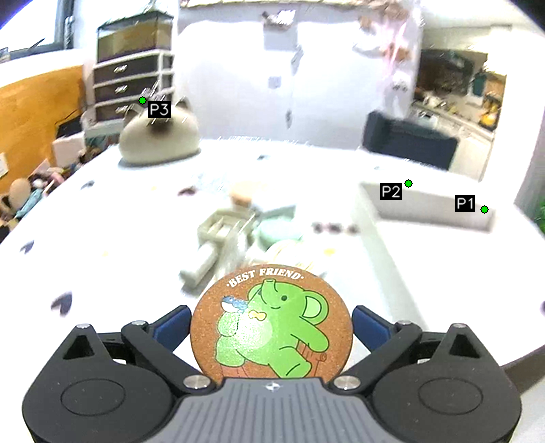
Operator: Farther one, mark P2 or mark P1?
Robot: Mark P2.
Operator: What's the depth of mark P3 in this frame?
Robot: 79.5 centimetres.
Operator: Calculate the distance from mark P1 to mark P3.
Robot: 113.4 centimetres.
